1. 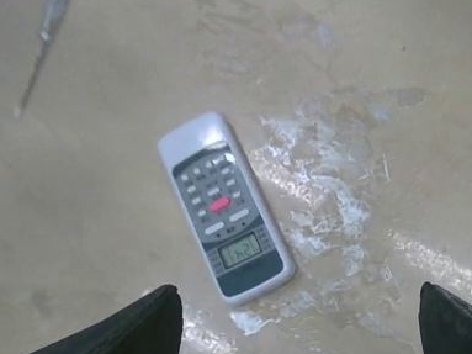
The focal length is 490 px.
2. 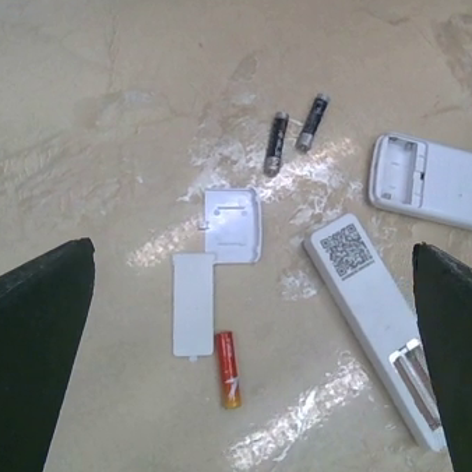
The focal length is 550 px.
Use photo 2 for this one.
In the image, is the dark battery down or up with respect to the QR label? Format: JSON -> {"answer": "up"}
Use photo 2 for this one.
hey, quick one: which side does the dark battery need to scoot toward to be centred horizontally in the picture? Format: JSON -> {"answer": "left"}
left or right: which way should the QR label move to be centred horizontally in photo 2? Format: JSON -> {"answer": "left"}
